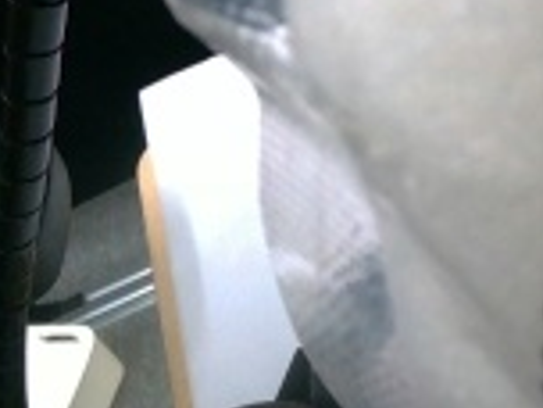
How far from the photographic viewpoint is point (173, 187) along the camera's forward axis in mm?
351

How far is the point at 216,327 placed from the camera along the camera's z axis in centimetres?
28.6

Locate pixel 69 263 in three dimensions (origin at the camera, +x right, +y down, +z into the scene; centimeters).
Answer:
(-35.5, 11.2, 154.5)

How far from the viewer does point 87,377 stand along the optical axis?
1.220 meters

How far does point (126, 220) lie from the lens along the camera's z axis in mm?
1563

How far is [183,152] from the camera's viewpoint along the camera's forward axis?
0.363 m

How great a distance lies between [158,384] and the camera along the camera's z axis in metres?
1.248

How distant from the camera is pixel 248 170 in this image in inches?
13.20

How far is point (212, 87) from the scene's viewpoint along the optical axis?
387 millimetres

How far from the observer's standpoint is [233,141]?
0.353m
